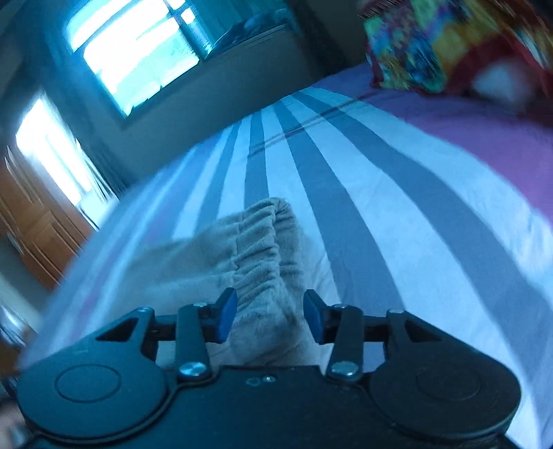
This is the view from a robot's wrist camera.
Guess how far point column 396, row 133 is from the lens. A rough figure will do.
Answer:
I'd say 0.36 m.
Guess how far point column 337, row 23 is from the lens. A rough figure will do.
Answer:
I'd say 1.39 m.
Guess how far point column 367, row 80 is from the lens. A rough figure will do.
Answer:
I'd say 0.69 m.
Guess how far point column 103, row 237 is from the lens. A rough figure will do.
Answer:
I'd say 0.87 m.
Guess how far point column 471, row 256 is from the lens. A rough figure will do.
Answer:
I'd say 0.16 m.
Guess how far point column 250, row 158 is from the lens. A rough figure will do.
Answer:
I'd say 0.60 m.
